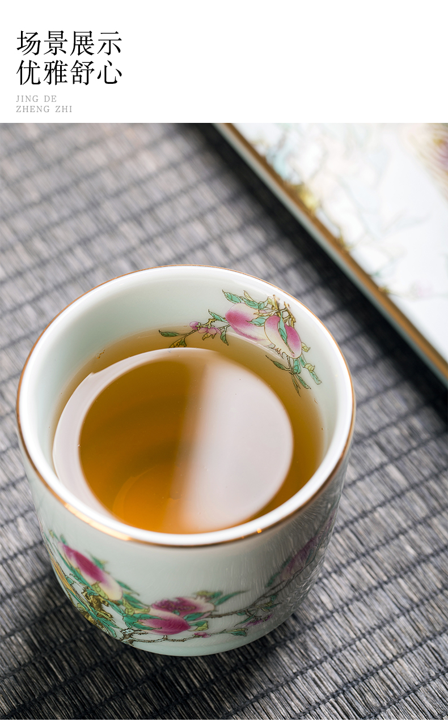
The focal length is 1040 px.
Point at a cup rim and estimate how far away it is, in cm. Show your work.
Pixel: (193, 537)
Endpoints: (36, 473), (350, 438)
Apparent size = √((350 - 36)² + (473 - 438)²) = 316 px
Actual size ≈ 6.3 cm
Depth = focal length · actual size / apparent size = 1040 · 6.3 / 316 = 20.7 cm
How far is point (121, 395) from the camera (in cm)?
27.1
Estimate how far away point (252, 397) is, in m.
0.272
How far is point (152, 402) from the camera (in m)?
0.271
